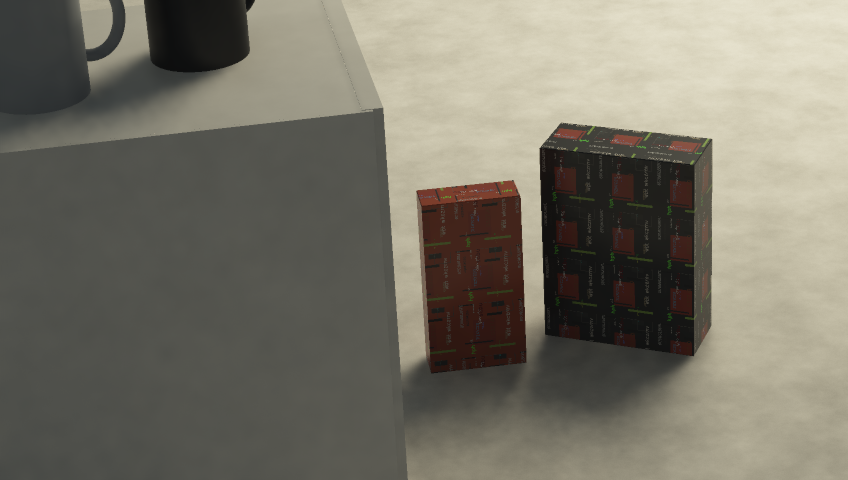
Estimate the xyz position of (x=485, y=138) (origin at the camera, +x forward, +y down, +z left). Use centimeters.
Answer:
(269.9, -12.5, -7.6)

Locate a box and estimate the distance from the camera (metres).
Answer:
[627, 237], 2.153 metres

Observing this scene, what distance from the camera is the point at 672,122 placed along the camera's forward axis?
2.713 metres

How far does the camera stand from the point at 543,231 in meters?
2.186

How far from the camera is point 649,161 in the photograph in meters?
2.107

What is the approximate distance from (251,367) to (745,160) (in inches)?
40.81

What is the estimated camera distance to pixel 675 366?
85.34 inches

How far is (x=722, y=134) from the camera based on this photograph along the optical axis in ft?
8.765

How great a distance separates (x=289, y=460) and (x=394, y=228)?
0.747 m

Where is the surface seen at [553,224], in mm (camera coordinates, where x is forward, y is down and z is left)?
(2178, -15, -129)

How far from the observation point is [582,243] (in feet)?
7.136

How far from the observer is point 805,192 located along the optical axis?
2.511 m

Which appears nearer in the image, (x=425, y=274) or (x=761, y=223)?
(x=425, y=274)

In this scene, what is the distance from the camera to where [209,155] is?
1640mm

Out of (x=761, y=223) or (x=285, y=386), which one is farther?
(x=761, y=223)

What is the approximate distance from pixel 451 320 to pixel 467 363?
0.172ft

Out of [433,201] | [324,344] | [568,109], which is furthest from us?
[568,109]

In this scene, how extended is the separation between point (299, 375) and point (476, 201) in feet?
1.394
